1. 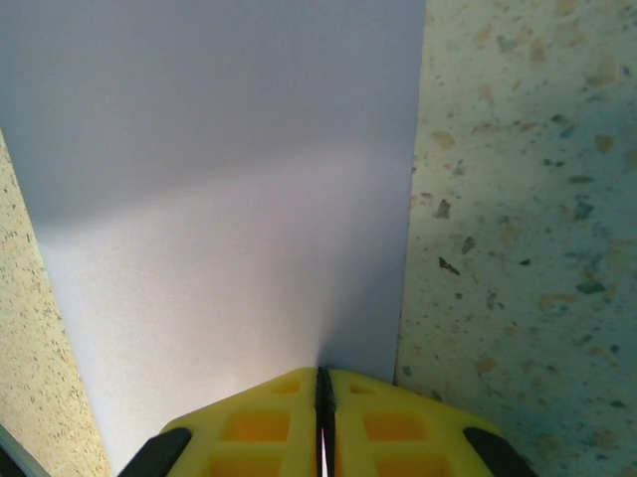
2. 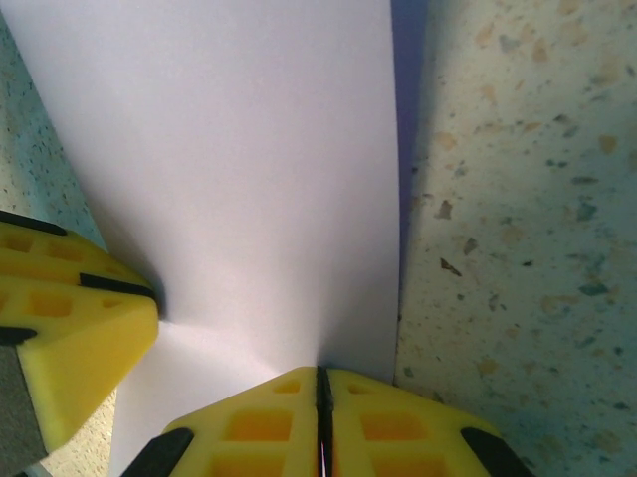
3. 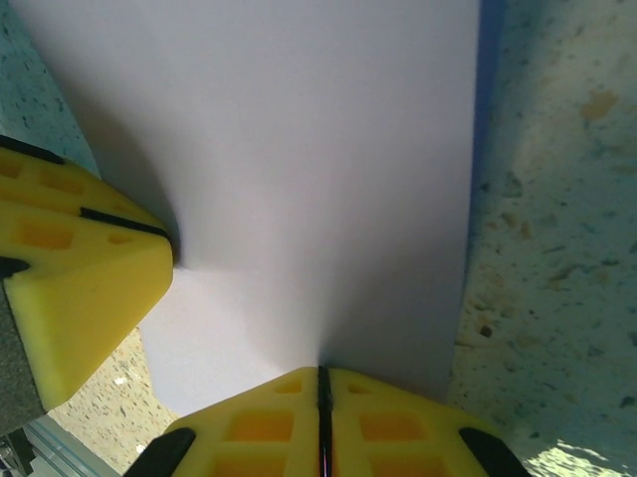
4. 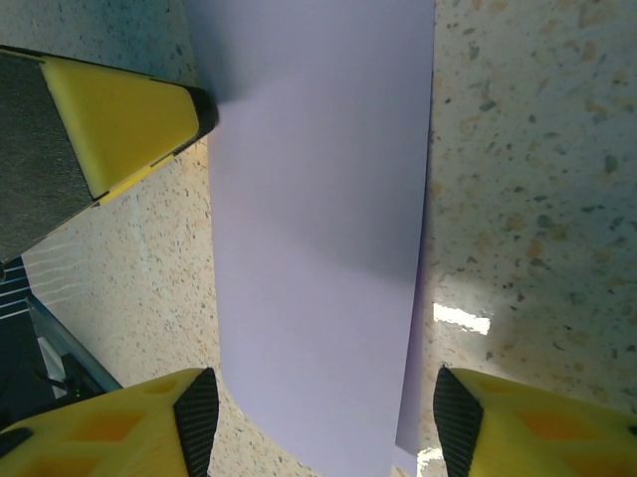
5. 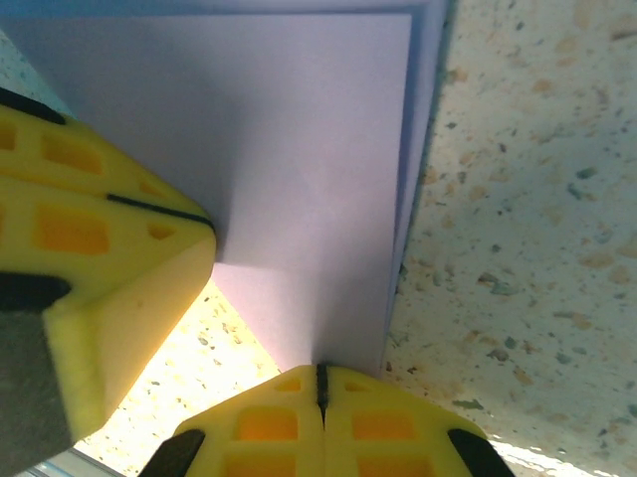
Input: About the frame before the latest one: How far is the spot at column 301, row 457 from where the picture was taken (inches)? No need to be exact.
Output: About 7 inches
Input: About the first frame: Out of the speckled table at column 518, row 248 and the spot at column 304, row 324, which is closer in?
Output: The speckled table at column 518, row 248
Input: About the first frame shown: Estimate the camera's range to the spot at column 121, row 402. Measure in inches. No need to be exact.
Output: About 6 inches
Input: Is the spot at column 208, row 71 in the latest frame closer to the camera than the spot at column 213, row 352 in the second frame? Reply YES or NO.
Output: YES
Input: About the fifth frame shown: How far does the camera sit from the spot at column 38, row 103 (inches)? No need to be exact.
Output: About 3 inches
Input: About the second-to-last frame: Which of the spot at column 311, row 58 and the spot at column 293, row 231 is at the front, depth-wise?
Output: The spot at column 311, row 58
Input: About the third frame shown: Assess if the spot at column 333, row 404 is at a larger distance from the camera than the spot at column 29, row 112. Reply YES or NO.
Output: NO
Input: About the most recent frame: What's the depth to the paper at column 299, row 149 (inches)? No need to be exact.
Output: About 3 inches
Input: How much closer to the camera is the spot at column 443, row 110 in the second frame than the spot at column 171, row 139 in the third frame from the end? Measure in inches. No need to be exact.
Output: 1 inch
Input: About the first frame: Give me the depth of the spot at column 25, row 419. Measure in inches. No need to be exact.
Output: About 10 inches
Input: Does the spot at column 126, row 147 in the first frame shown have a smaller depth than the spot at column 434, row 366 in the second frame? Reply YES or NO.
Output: NO
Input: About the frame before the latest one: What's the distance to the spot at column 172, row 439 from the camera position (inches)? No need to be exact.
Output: About 3 inches
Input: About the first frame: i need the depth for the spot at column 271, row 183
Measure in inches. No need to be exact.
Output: About 3 inches
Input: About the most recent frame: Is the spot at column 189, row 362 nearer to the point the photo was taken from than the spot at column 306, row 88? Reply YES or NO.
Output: NO
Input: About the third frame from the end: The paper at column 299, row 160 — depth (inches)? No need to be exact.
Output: About 3 inches
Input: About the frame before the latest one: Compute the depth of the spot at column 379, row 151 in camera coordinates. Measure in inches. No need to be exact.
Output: About 4 inches
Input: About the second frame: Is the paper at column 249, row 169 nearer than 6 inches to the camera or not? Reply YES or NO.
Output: YES
